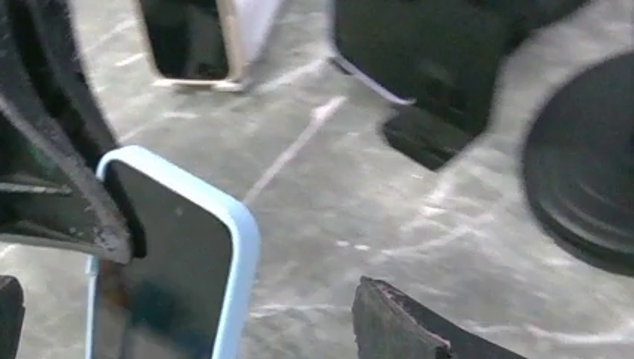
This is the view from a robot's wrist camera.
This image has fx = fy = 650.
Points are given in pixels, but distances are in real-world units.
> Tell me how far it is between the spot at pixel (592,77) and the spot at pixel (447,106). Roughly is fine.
143 millimetres
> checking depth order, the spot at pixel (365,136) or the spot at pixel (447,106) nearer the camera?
the spot at pixel (447,106)
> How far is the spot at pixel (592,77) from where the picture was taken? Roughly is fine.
329 millimetres
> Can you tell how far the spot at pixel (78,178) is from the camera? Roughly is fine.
237 millimetres
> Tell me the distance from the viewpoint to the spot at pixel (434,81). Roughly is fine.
215 millimetres
